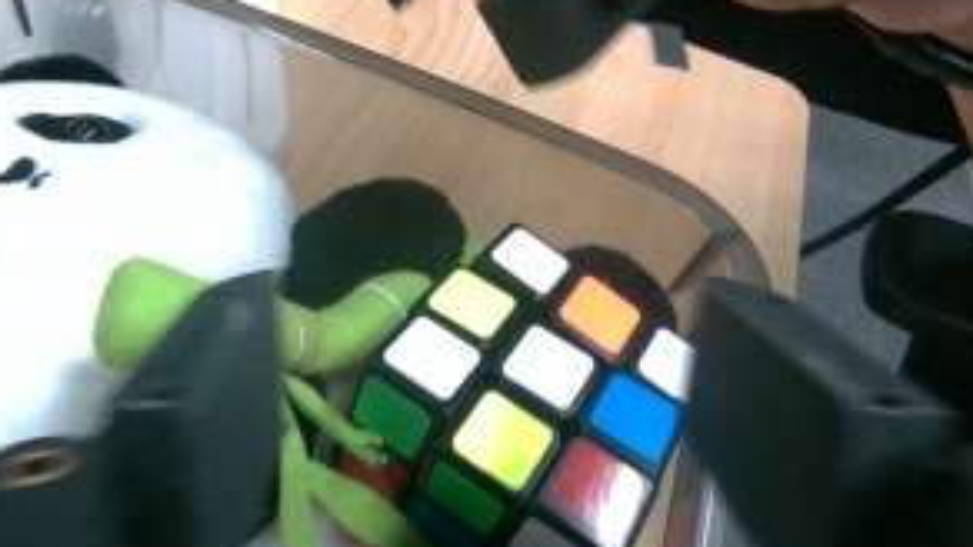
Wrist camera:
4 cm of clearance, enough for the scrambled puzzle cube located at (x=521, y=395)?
No.
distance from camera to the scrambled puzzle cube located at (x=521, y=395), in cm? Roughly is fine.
That's 13 cm.
